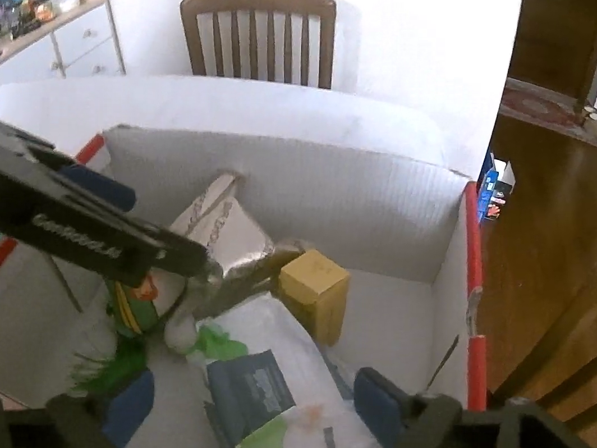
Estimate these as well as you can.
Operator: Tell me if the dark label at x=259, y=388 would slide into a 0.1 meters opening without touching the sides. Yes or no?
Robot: Yes.
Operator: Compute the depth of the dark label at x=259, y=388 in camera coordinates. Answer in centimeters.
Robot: It's about 21.0 centimeters away.
